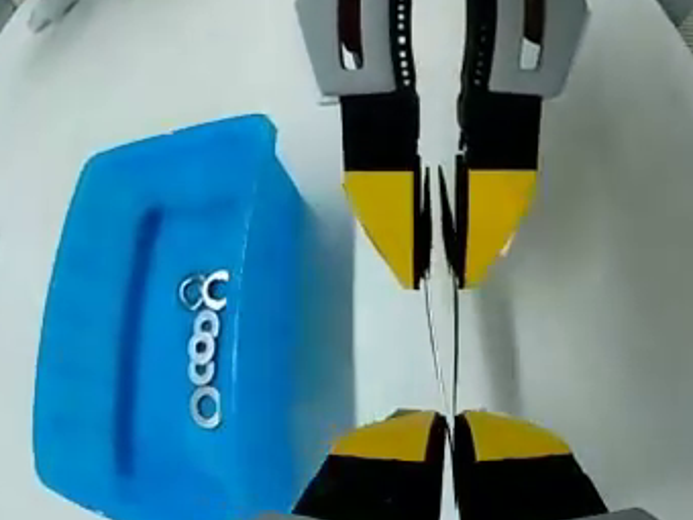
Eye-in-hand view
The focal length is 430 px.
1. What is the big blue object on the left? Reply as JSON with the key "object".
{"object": "container"}
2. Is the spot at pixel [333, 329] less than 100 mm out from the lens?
No.
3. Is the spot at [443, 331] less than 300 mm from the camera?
Yes.
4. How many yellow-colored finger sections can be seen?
Four yellow sections
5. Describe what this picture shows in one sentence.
Black and yellow gripper fingers reach over a white surface beside a blue plastic container with small metal washers in it.
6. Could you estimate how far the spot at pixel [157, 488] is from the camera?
~171 mm.
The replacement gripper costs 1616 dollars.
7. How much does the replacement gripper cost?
The replacement gripper costs 1616 dollars.
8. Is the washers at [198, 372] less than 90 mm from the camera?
No.
